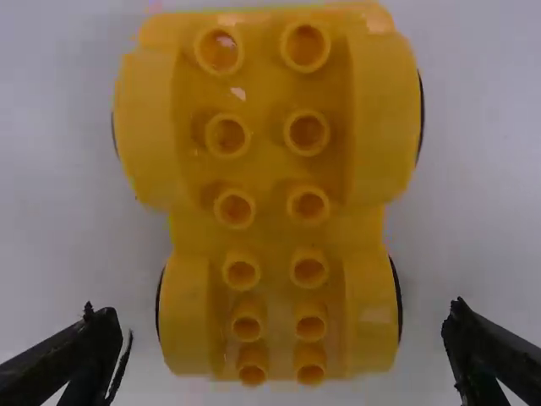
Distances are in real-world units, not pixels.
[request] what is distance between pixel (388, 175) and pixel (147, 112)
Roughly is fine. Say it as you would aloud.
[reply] five centimetres
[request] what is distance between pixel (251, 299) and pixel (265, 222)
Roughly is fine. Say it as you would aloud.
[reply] two centimetres
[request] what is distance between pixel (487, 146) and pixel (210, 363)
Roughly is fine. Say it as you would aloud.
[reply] nine centimetres
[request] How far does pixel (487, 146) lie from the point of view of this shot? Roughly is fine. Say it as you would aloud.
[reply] nine centimetres
